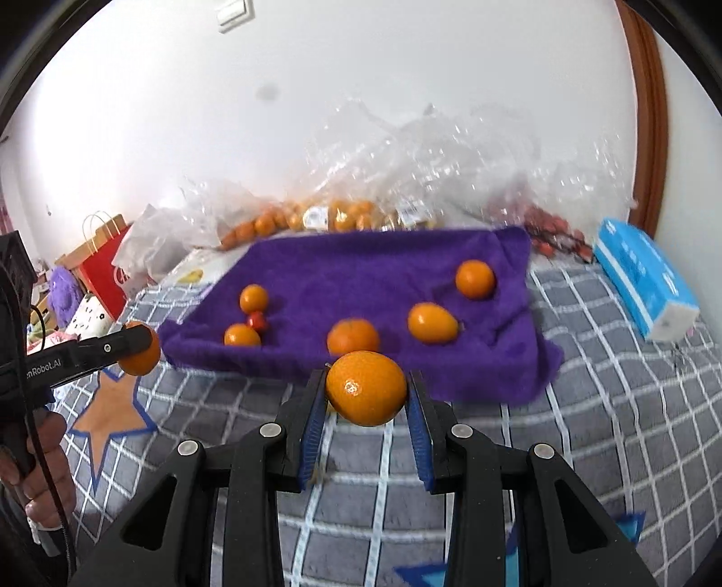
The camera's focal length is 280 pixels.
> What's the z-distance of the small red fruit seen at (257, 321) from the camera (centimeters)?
25.9 centimeters.
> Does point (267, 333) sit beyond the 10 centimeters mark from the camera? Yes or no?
Yes.
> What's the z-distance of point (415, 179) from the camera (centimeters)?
36.5 centimeters.
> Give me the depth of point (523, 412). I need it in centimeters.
16.8 centimeters.
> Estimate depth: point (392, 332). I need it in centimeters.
24.8 centimeters.
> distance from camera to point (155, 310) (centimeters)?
35.5 centimeters.
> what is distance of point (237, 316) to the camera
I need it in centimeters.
28.6 centimeters.
